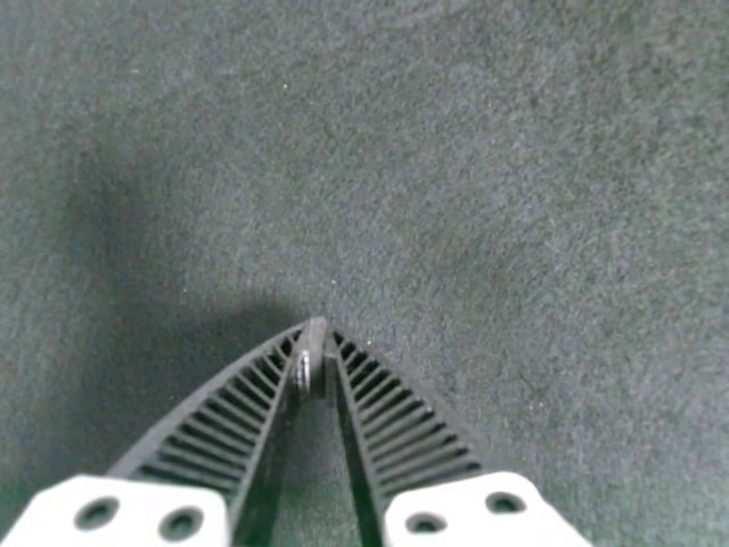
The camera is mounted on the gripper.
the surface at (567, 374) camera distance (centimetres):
13.4
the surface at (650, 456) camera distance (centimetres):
12.7
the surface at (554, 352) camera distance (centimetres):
13.5
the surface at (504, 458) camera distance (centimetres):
13.3
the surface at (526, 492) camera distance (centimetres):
7.7
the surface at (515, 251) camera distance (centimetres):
14.0
